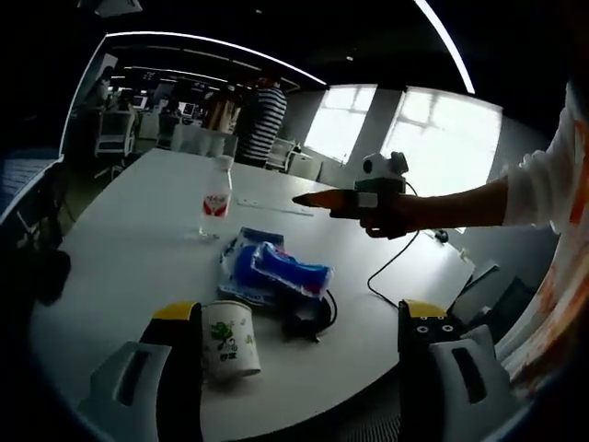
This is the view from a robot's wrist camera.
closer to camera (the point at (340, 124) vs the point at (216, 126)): the point at (216, 126)
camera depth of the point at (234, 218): 50 centimeters
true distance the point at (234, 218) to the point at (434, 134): 285 centimeters
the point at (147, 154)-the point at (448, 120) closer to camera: the point at (147, 154)
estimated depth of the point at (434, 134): 207 centimeters
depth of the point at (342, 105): 368 centimeters
